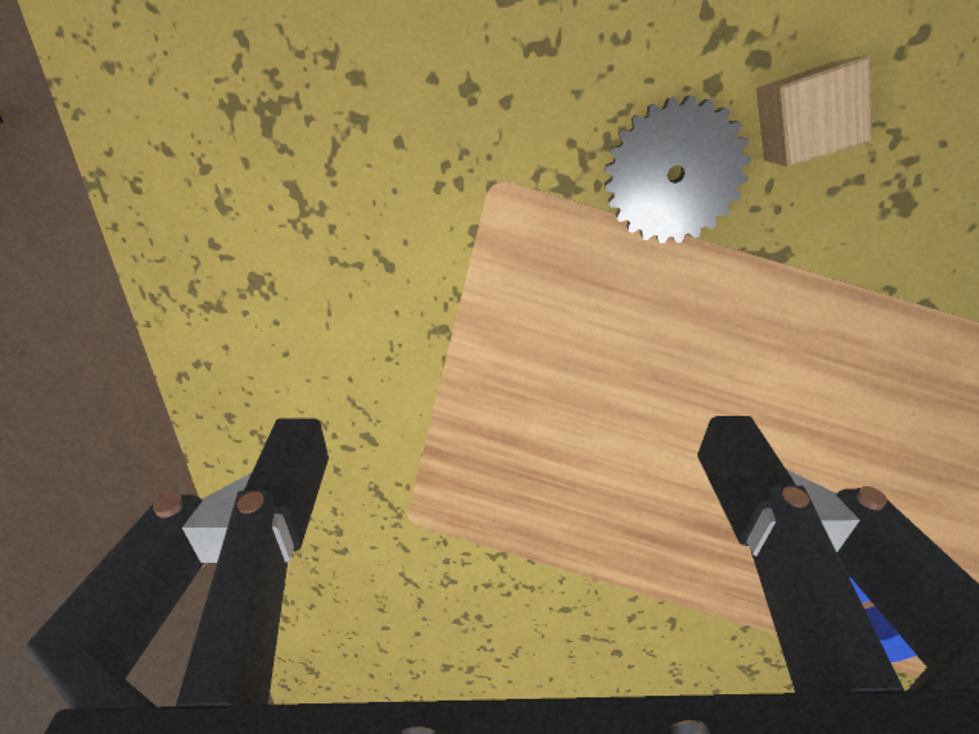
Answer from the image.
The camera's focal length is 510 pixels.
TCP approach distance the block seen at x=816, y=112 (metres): 0.089
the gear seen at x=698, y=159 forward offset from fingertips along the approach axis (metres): 0.107
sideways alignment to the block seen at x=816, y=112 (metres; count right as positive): +0.100
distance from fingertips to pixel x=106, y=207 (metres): 0.240
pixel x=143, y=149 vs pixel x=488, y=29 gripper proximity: pixel x=488, y=29
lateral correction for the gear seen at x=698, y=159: right
